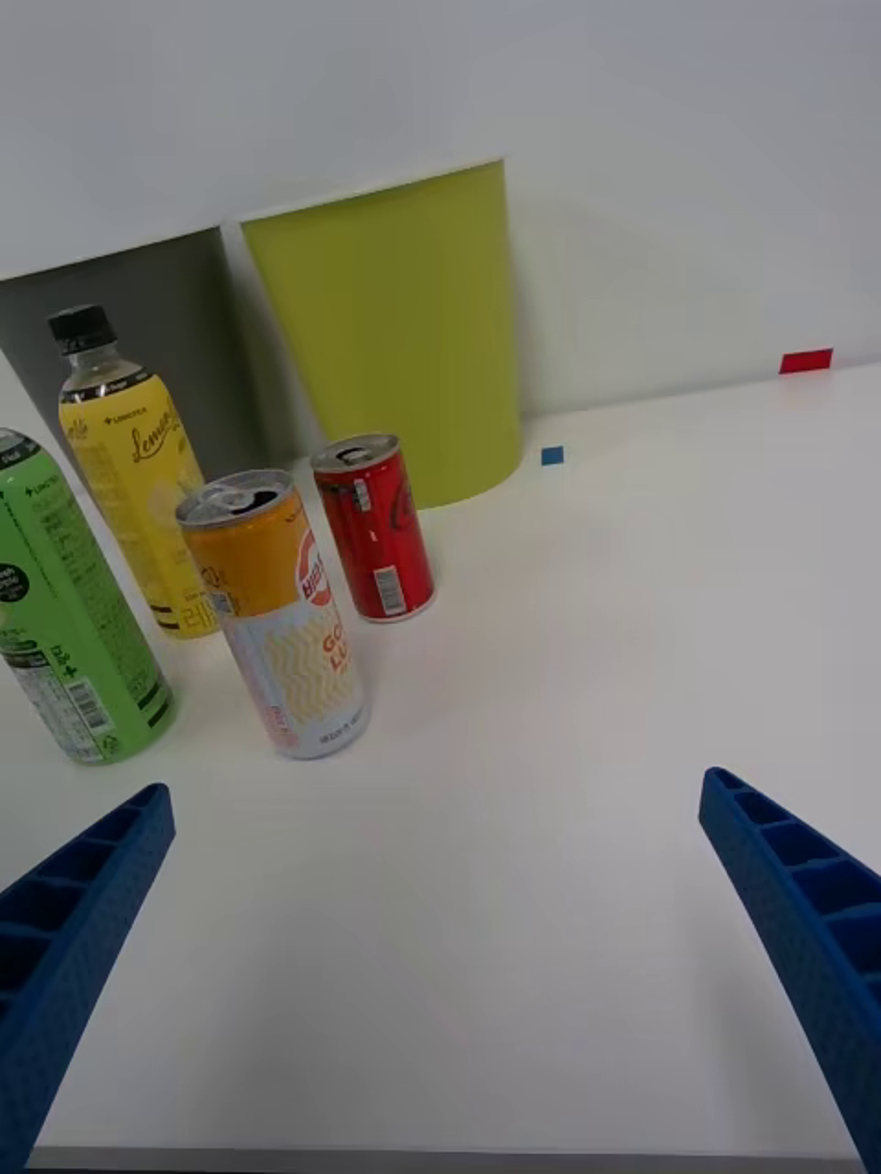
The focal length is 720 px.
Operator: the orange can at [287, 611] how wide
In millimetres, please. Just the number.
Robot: 51
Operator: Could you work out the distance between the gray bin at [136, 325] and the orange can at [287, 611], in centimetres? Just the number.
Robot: 32.3
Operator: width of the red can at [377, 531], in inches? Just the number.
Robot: 2.0
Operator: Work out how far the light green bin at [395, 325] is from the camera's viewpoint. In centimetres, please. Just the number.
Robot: 49.6
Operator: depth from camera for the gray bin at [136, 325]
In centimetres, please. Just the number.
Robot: 51.4
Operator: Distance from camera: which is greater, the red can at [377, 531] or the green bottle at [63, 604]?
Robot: red can
